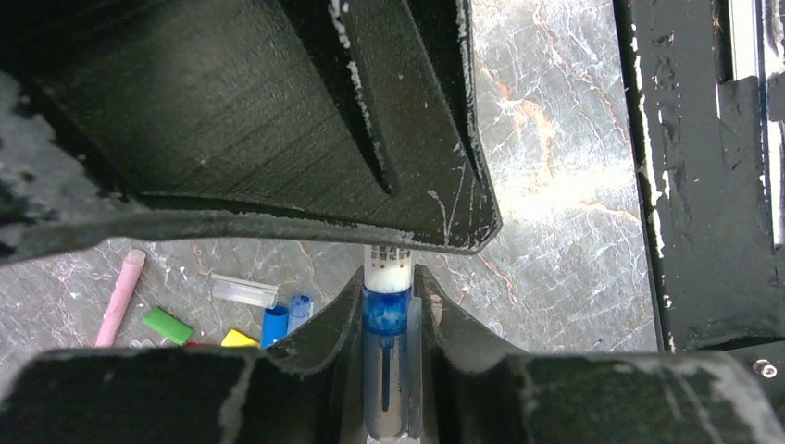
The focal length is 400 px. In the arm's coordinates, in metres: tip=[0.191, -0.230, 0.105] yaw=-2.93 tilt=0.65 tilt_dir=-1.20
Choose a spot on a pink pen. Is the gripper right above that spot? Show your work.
Pink pen: at (134, 259)
Where the gripper would land: (413, 216)
Gap right in the image ≈ -0.177 m
Gap up in the image ≈ -0.028 m
Image right, in the arm's axes = (cos(yaw), sin(yaw)) = (cos(-2.93), sin(-2.93)) = (-0.978, -0.210)
Image up, in the arm's axes = (-sin(yaw), cos(yaw)) = (0.210, -0.978)
Move = gap right × image right + gap up × image up = -0.177 × (-0.978, -0.210) + (-0.028) × (0.210, -0.978) = (0.167, 0.065) m
Goal = tip + move = (0.191, -0.230) + (0.167, 0.065) = (0.358, -0.165) m
Length of the move = √(0.167² + 0.065²) = 0.179 m
Lined up (within 0.02 m)? 0.179 ≥ 0.02, so no
